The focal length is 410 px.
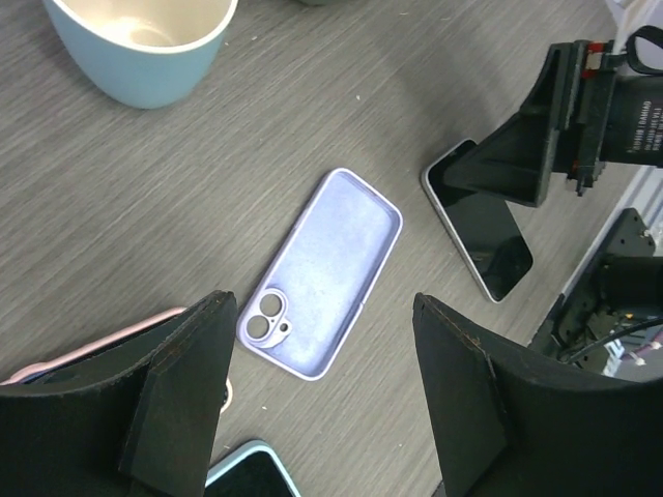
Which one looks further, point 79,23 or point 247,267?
point 247,267

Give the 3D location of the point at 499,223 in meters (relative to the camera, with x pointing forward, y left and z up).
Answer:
(0.382, -0.158, 0.026)

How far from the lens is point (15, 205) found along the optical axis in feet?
0.75

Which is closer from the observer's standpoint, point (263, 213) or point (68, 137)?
point (68, 137)

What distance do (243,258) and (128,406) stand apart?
0.712 ft

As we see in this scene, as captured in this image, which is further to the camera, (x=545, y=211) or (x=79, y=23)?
(x=545, y=211)

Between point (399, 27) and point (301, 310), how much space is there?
25.6 cm

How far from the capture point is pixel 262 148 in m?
0.29

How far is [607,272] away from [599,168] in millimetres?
204

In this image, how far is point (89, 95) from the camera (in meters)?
0.25

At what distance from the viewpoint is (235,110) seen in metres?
0.28

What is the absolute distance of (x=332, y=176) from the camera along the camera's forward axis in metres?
0.32

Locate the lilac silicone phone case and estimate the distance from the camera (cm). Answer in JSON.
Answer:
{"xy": [322, 270], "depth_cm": 31.0}

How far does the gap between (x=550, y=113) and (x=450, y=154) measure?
118 millimetres

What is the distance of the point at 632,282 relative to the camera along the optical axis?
1.337 feet

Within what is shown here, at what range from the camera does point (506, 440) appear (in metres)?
0.07

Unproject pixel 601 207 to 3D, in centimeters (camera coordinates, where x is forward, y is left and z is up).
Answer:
(46.6, -31.1, 5.0)

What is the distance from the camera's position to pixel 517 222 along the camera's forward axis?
40.4 centimetres
